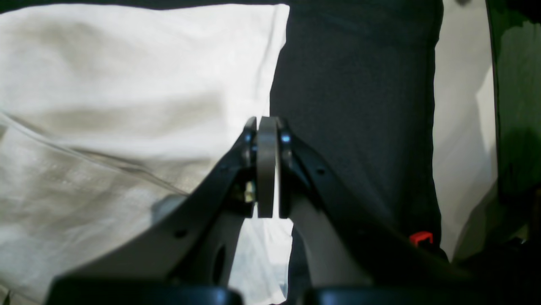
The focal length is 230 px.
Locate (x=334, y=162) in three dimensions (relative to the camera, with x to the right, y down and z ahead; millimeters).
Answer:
(58, 8, 210)

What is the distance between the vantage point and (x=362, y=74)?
0.223 m

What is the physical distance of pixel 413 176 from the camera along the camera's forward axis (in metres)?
0.250

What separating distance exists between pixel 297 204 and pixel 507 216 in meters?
0.413

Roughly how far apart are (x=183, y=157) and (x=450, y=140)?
30.2 centimetres

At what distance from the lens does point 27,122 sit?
0.122 meters

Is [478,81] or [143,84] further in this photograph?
[478,81]

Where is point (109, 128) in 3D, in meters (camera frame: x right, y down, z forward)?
(-0.096, -0.015, 0.137)

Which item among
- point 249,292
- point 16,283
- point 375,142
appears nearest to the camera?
point 16,283

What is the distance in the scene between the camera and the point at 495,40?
1.032 ft

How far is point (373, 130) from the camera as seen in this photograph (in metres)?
0.228

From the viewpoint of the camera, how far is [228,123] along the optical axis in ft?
0.545

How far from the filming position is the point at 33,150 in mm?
120

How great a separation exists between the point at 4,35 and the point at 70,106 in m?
0.047

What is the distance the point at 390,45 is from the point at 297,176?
223mm

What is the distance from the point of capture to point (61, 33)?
12.8cm

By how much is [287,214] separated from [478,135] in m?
0.335

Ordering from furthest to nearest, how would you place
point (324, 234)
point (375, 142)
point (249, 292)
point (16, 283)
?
point (375, 142), point (249, 292), point (16, 283), point (324, 234)

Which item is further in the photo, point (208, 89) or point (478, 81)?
point (478, 81)

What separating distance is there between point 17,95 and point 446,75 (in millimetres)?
383

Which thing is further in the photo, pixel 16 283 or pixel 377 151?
pixel 377 151

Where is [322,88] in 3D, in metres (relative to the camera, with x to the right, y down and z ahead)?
(0.045, -0.057, 0.205)

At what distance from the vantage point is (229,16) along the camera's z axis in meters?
0.164
